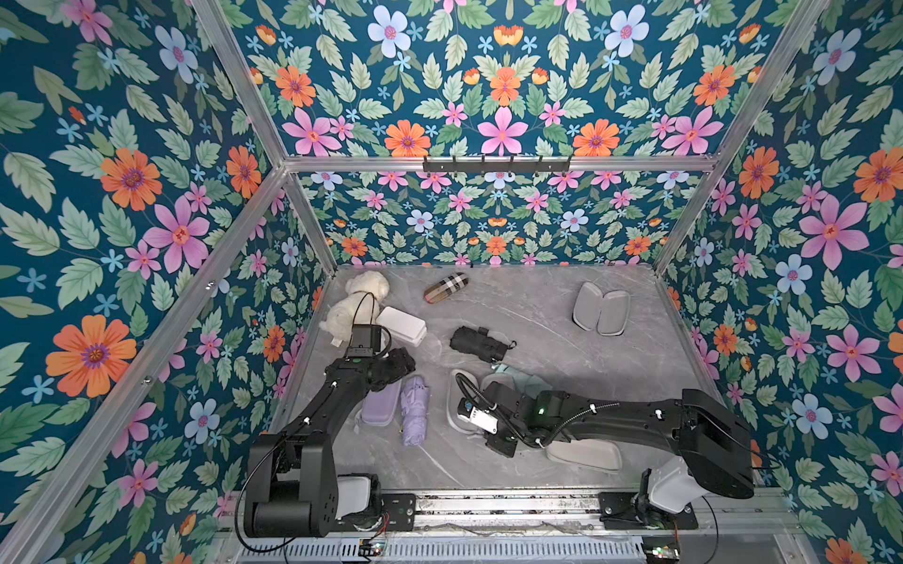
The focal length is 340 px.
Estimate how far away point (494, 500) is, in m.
0.78
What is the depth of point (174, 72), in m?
0.65
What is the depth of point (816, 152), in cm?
69.6
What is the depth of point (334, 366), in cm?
63.3
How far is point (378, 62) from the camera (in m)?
0.77
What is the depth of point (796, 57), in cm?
74.4
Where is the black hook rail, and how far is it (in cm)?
(455, 168), 94.2 cm
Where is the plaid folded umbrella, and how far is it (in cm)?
(443, 288), 112.5 cm
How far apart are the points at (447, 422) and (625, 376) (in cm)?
51.6
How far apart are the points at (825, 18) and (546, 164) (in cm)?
59.2
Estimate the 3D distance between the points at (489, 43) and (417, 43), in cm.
15.4
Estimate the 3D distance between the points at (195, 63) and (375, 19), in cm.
36.8
